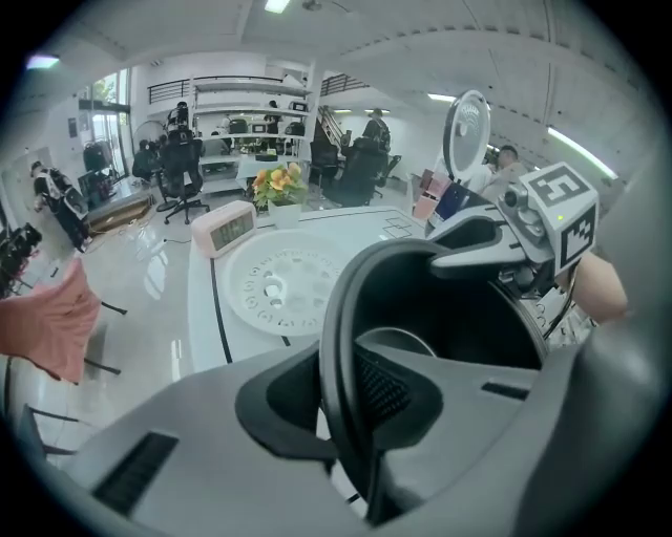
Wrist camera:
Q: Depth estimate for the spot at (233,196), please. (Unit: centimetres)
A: 232.1 centimetres
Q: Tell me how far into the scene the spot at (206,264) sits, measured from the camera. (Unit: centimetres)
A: 26.0 centimetres
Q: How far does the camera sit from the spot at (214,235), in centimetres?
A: 25.3 centimetres
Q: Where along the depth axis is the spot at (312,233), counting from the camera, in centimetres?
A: 33.0 centimetres
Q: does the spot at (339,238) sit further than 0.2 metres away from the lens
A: yep
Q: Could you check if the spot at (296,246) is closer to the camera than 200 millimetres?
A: nope
